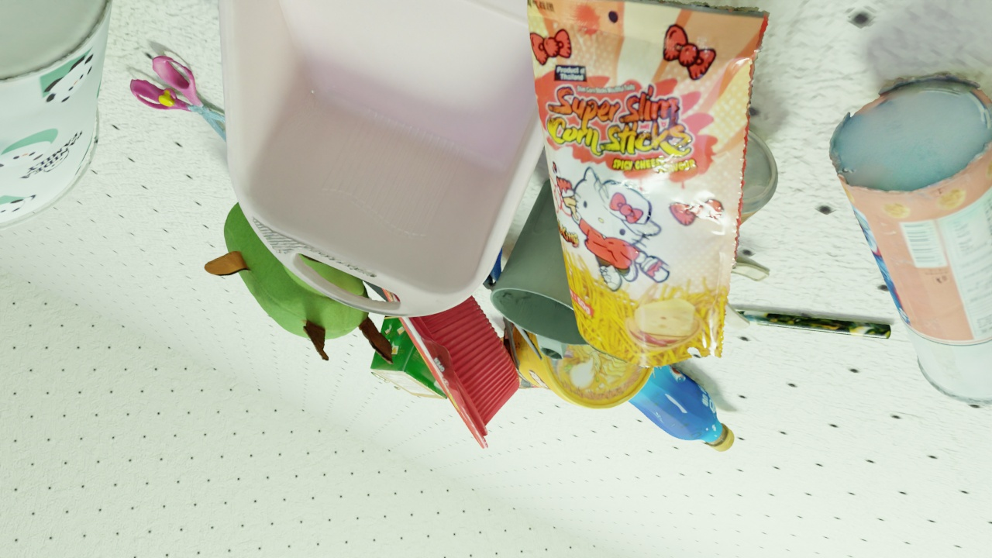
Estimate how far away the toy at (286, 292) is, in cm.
75.0
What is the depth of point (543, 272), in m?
0.502
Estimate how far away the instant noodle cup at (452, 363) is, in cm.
67.1
